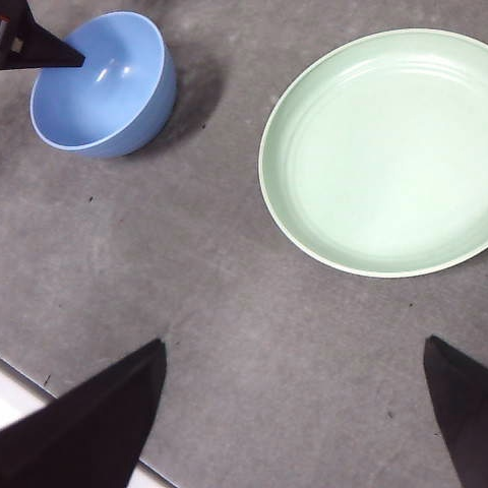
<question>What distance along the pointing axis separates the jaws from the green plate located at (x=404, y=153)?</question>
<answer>24.6 cm</answer>
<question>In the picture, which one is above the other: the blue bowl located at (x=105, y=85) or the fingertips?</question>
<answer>The blue bowl located at (x=105, y=85)</answer>
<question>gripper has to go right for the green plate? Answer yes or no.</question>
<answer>Yes</answer>
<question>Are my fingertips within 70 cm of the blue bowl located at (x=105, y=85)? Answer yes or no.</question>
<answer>Yes</answer>
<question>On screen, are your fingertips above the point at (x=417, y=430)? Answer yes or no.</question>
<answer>Yes</answer>
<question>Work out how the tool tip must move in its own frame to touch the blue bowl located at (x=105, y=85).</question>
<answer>Left 18.3 cm, then up 5.2 cm, then forward 36.7 cm</answer>
